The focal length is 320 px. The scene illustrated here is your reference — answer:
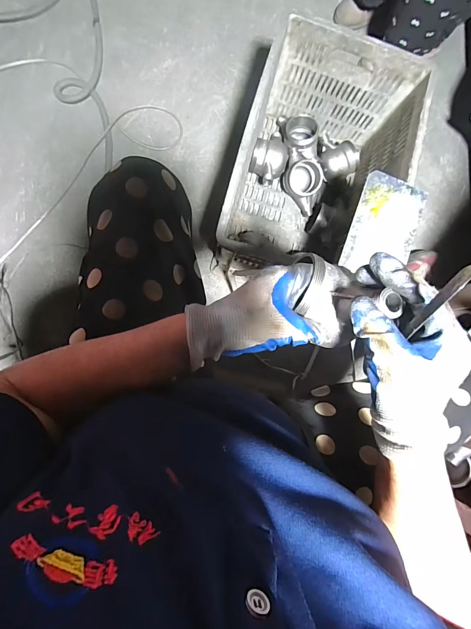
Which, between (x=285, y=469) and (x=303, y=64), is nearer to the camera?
(x=285, y=469)

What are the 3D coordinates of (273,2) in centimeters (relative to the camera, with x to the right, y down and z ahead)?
(10.1, -83.7, 86.6)

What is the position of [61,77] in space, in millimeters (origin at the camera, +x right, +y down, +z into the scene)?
(-421, -572, 780)

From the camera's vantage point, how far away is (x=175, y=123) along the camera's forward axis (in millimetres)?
826

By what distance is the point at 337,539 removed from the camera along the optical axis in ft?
0.686

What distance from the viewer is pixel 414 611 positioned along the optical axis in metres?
0.194

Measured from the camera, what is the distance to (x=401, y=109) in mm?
694

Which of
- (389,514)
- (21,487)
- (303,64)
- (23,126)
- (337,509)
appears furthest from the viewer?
(23,126)

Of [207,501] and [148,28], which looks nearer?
[207,501]

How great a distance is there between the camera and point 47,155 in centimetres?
77.3

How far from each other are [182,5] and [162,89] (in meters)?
0.239

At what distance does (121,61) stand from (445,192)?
36.61 inches

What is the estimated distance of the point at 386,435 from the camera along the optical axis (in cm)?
26.8

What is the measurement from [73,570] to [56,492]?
46mm

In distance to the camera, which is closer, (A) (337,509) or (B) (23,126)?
(A) (337,509)

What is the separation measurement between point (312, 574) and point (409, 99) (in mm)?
825

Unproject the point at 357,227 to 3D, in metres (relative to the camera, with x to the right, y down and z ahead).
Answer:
(0.217, -0.154, 0.575)

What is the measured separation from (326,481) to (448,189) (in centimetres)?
96.6

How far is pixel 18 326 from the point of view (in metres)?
0.740

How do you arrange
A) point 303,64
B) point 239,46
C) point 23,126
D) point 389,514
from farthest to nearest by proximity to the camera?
point 239,46 → point 23,126 → point 303,64 → point 389,514

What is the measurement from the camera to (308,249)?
0.833 meters

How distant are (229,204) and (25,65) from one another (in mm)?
679

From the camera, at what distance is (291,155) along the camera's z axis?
2.561 ft
